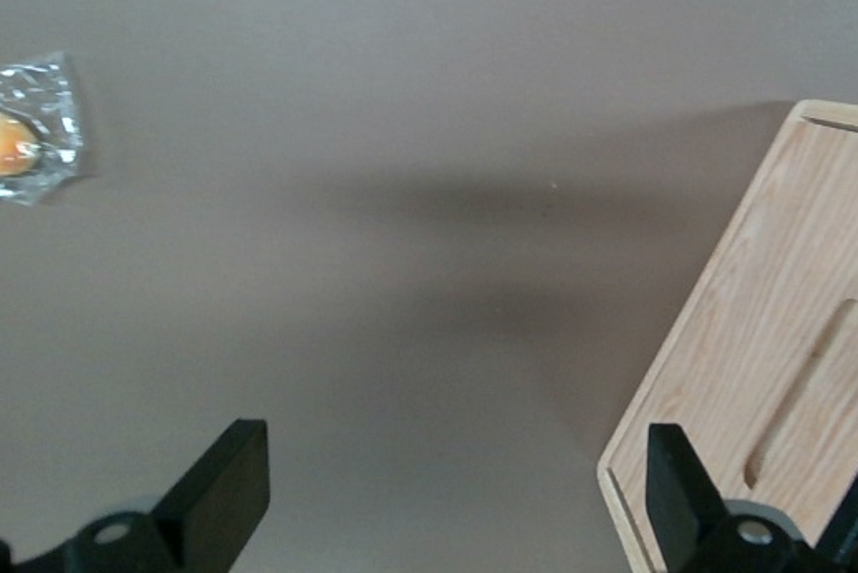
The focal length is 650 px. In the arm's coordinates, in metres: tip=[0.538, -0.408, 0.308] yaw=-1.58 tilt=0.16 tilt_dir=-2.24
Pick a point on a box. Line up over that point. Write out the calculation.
Box: at (845, 349)
Spot straight below the gripper: (426, 156)
Error right in the picture ≈ 0.214 m
Error up in the picture ≈ -0.078 m
Picture right, in the arm's axes = (cos(yaw), sin(yaw)) = (cos(-1.58), sin(-1.58)) = (-0.009, -1.000)
Picture up, in the arm's axes = (-sin(yaw), cos(yaw)) = (1.000, -0.009)
Move = error right * picture right + error up * picture up = 0.214 * (-0.009, -1.000) + (-0.078) * (1.000, -0.009) = (-0.080, -0.213) m
New position = tip + move = (0.538, -0.408) + (-0.080, -0.213) = (0.458, -0.621) m
Distance to move = sqrt((-0.080)^2 + (-0.213)^2) = 0.228 m
Lined up to begin with (within 0.02 m)? 0.228 >= 0.02, so no
